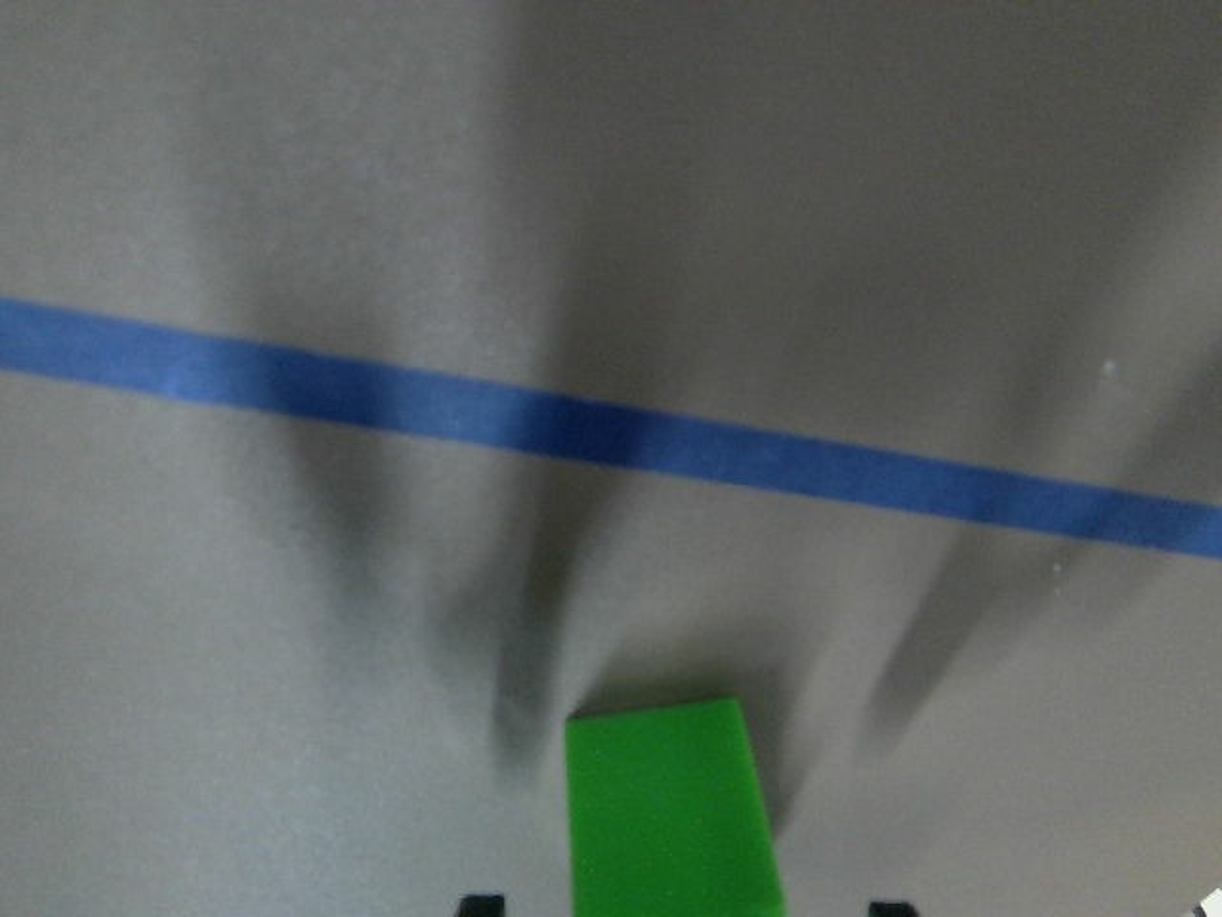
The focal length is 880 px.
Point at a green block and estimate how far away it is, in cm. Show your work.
Position in the image: (669, 820)
Opposite edges: (569, 816), (762, 807)
Apparent size = sqrt((762 - 569)^2 + (816 - 807)^2) = 193 px
True size: about 3.1 cm
Distance = focal length * true size / apparent size = 880 * 3.1 / 193 = 14.1 cm
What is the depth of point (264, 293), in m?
0.10
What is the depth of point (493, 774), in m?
0.17
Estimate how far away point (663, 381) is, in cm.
11.4
